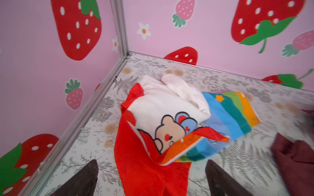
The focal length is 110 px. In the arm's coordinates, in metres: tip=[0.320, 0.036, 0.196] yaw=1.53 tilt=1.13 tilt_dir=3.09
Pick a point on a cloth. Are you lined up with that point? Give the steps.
Cloth: at (163, 108)
Where the gripper would land, going straight down: (150, 181)
Error right in the image ~ 0.024 m
Error up in the image ~ 0.106 m
Image right, in the arm's axes = (cos(yaw), sin(yaw)) = (cos(1.53), sin(1.53)) = (0.041, 0.999)
Image up, in the arm's axes = (-sin(yaw), cos(yaw)) = (-0.999, 0.041)
Move = error right * image right + error up * image up = 0.024 * (0.041, 0.999) + 0.106 * (-0.999, 0.041) = (-0.105, 0.028) m
Target = tip + move = (0.320, 0.036) + (-0.105, 0.028) = (0.215, 0.064) m
Length of the move = sqrt((-0.105)**2 + 0.028**2) = 0.109 m
Lined up (within 0.02 m)? 0.109 >= 0.02, so no
